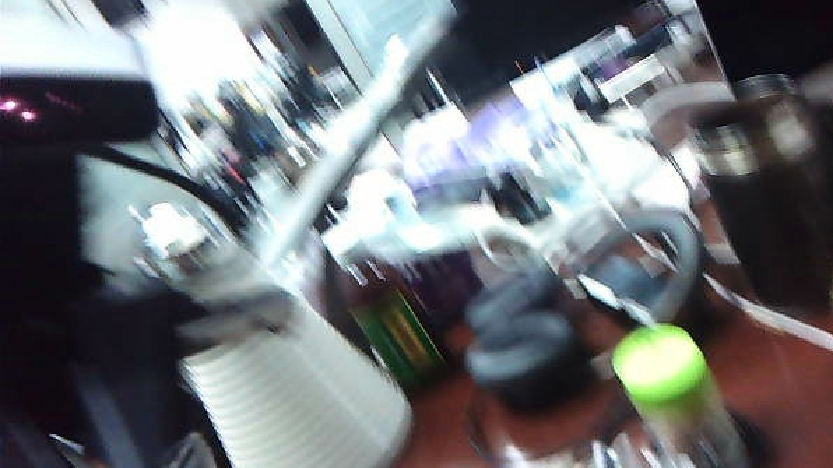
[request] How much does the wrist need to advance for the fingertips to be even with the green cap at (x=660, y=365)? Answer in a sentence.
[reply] Measured along the approach axis, the fingertips are short of the green cap at (x=660, y=365) by 21.6 centimeters.
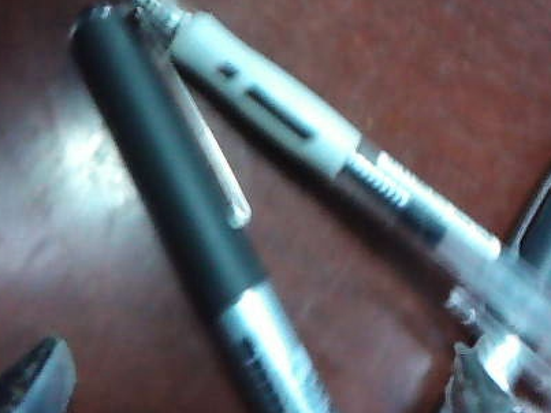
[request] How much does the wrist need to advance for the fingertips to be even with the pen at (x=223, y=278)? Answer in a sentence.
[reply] Measured along the approach axis, the fingertips are short of the pen at (x=223, y=278) by 1.1 centimeters.
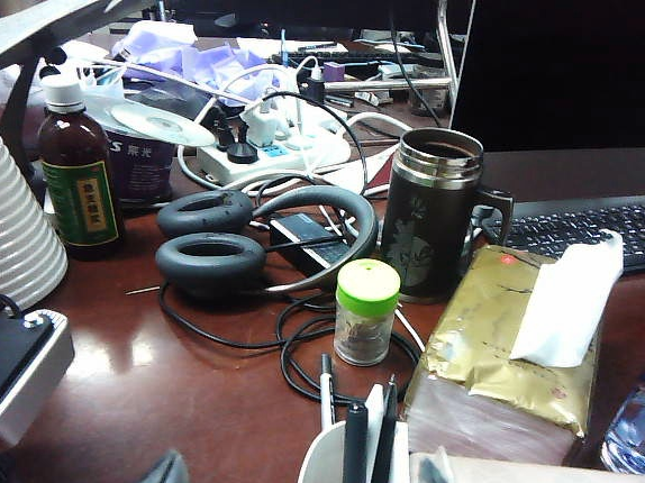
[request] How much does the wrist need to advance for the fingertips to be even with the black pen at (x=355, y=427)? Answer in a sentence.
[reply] Measured along the approach axis, the fingertips are short of the black pen at (x=355, y=427) by 9.9 centimeters.
